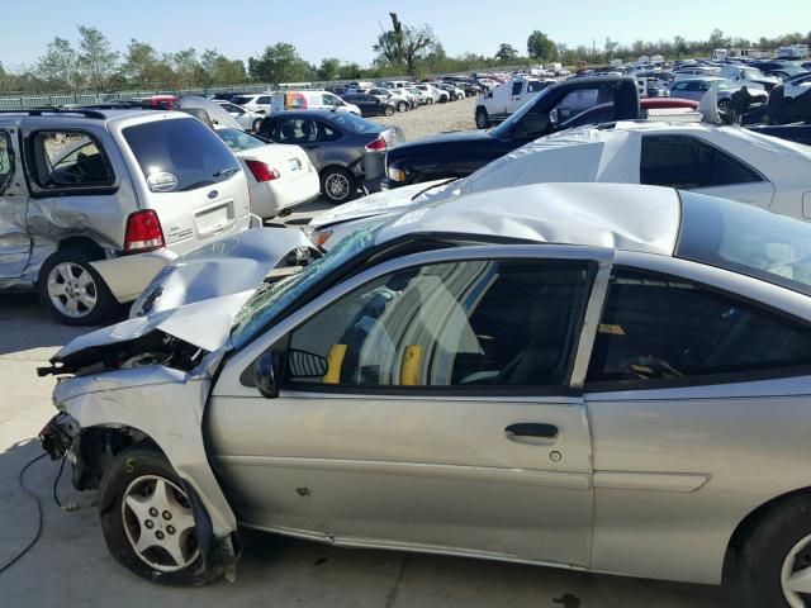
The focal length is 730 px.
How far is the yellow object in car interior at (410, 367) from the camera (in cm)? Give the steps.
Opposite edges: (413, 344), (409, 386)
True span ≈ 15.6 cm
Apparent span = √((413 − 409)² + (386 − 344)²) = 42 px
Depth = focal length × true span ÷ apparent span = 730 × 15.6 ÷ 42 = 271.1 cm
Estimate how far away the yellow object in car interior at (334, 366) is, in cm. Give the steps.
Opposite edges: (339, 344), (330, 383)
True span ≈ 15.7 cm
Apparent span = √((339 − 330)² + (383 − 344)²) = 40 px
Depth = focal length × true span ÷ apparent span = 730 × 15.7 ÷ 40 = 286.5 cm
